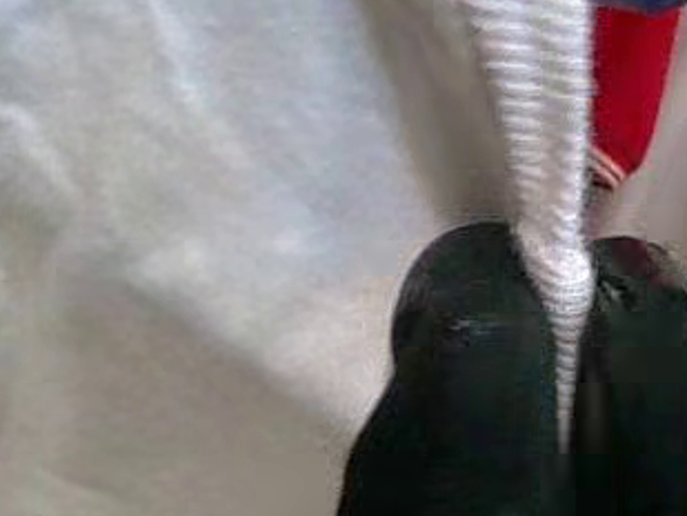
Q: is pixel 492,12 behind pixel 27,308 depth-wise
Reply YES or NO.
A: NO
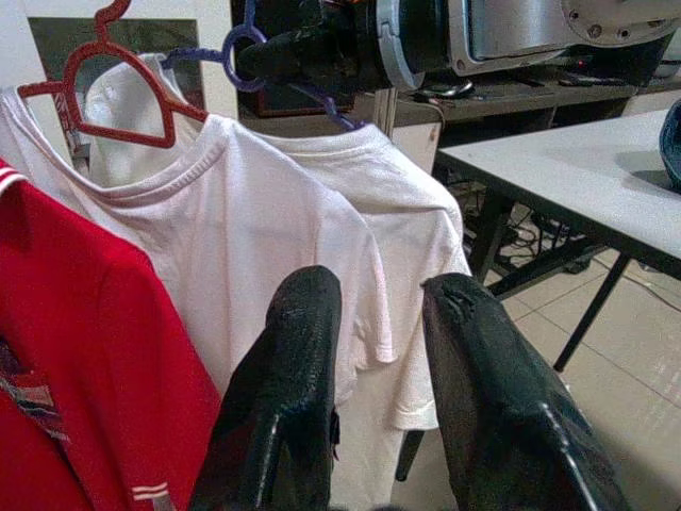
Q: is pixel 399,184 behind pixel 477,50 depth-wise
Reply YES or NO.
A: YES
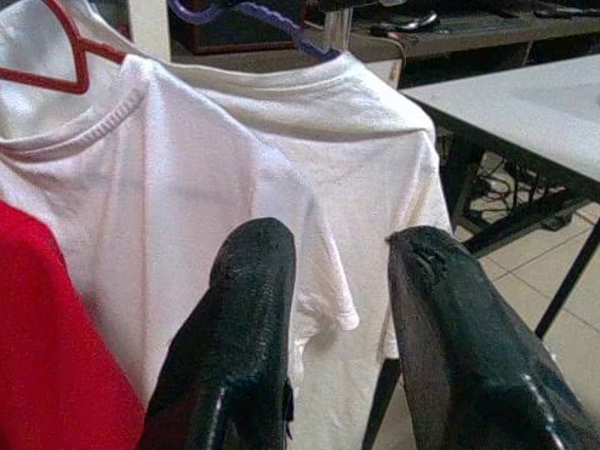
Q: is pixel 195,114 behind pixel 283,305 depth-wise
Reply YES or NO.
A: YES
